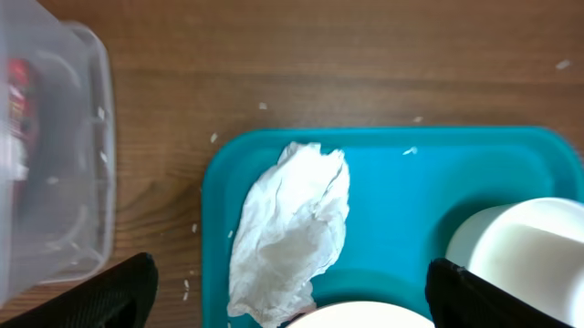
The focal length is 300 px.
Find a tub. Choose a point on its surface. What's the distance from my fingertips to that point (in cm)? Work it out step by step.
Where the fingertips would meet: at (289, 269), depth: about 9.5 cm
Tub: at (91, 137), depth: about 22.6 cm
Ahead = object depth - fingertip depth = 22.6 - 9.5 = 13.1 cm
Right of the fingertips: about -15.4 cm
Down from the fingertips: about -5.5 cm
Distance = sqrt(ahead^2 + right^2 + down^2) = sqrt(13.1^2 + (-15.4)^2 + (-5.5)^2) = 21.0 cm
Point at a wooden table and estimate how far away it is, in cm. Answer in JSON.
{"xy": [318, 63], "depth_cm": 24.3}
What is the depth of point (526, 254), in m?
0.18
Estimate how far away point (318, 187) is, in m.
0.22
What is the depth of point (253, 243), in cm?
21.7
